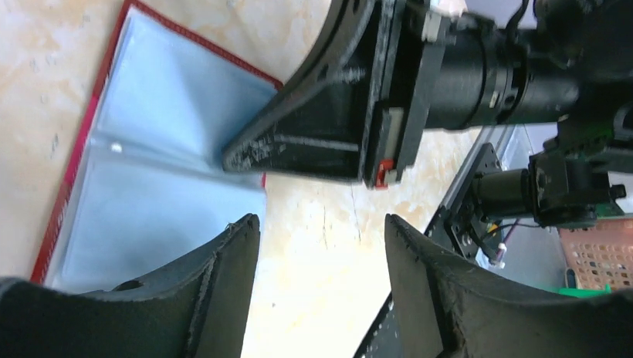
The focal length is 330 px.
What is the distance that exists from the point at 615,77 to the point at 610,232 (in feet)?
2.31

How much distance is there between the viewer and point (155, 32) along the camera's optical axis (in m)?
0.18

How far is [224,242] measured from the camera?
0.11 meters

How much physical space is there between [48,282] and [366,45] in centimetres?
17.2

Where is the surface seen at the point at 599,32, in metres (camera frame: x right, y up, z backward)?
(0.118, 0.061, -0.135)

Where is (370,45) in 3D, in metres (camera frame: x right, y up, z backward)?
(0.024, 0.060, -0.150)

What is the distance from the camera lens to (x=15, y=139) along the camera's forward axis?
141 millimetres

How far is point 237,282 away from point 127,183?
0.09 metres

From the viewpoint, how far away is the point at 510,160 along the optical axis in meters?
0.56

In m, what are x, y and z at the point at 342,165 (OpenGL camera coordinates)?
(0.015, 0.008, -0.197)

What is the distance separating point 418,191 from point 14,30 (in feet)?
1.09

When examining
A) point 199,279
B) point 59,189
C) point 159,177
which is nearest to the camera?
point 199,279

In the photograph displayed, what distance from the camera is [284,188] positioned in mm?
236

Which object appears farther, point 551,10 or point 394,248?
point 551,10

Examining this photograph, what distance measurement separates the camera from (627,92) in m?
0.17

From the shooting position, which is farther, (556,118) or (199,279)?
(556,118)

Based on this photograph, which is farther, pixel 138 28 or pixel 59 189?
pixel 138 28

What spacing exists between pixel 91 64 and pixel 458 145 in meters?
0.41

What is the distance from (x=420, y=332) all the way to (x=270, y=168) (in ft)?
0.41

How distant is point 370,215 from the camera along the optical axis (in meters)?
0.30

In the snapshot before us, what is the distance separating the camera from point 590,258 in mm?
696

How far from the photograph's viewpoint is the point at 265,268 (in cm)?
21.6

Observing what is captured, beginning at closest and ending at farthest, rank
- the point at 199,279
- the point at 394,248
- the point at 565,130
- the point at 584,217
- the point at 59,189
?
the point at 199,279 < the point at 394,248 < the point at 59,189 < the point at 565,130 < the point at 584,217
